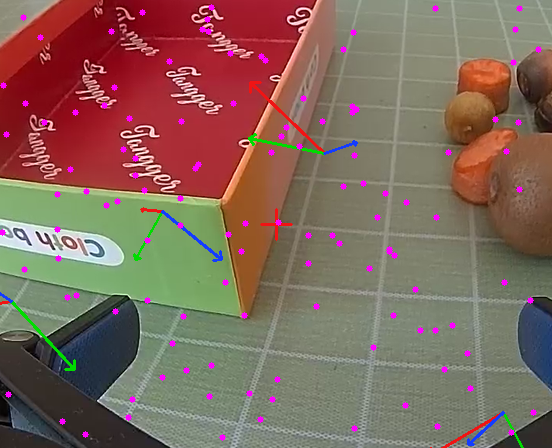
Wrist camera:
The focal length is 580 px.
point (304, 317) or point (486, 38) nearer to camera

Point (304, 317)

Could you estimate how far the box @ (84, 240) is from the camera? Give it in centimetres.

Roughly 20.2 centimeters

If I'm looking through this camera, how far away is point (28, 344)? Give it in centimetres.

Roughly 9.7 centimeters

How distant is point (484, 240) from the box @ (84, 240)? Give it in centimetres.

Roughly 16.2 centimeters

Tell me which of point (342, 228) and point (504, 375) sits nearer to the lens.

Point (504, 375)

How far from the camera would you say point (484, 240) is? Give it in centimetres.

Roughly 23.7 centimeters

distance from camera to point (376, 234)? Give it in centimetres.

Roughly 24.7 centimeters

